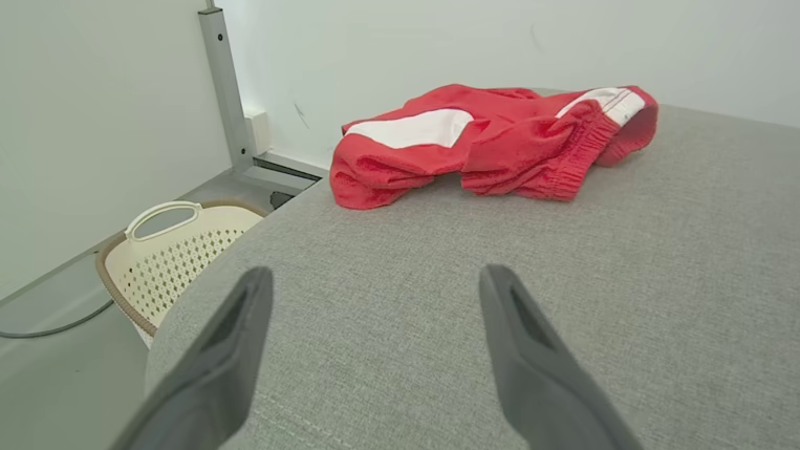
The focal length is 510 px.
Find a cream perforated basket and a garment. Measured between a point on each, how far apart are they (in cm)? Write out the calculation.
Cream perforated basket: at (152, 263), depth ≈ 79.2 cm
Garment: at (524, 140), depth ≈ 33.0 cm
Offset across the image ≈ 44.1 cm
Depth offset = 79.2 − 33.0 = 46.2 cm
Distance = √(offset across the image² + depth offset²) = √(44.1² + 46.2²) = 63.9 cm
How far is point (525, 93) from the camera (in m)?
0.486
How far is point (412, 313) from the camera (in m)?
0.287
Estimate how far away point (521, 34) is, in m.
0.717
